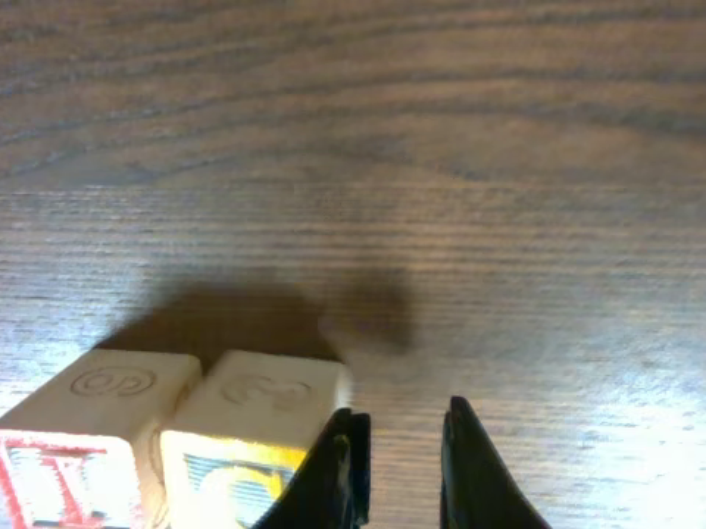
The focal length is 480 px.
**For someone opposite the camera, to bring the yellow-faced wooden cube at x=239, y=435 closer to the pale block at x=72, y=443, should I say move it to your right or left?
[A] left
[B] right**
B

**Which direction would be a mistaken instruction for sliding from the yellow-faced wooden cube at x=239, y=435 over to the pale block at x=72, y=443 in this image, left or right?
[A] right
[B] left**
A

